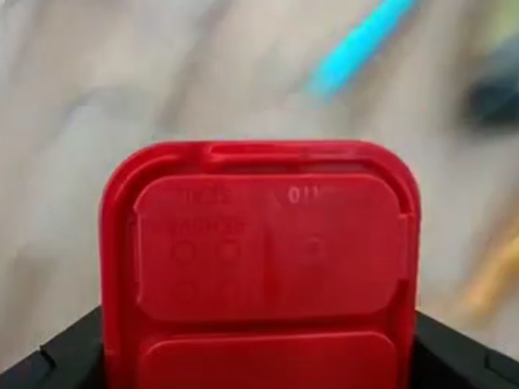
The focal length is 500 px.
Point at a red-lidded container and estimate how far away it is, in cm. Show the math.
Location: (259, 230)
Opposite edges: (104, 315), (414, 315)
Apparent size = 414 - 104 = 310 px
Real size: about 4.6 cm
Distance from the camera = focal length * real size / apparent size = 500 * 4.6 / 310 = 7.4 cm
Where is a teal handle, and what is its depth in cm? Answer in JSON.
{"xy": [348, 58], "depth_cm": 30.8}
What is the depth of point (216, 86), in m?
0.308
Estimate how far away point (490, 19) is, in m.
0.312
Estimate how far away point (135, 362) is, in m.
0.072
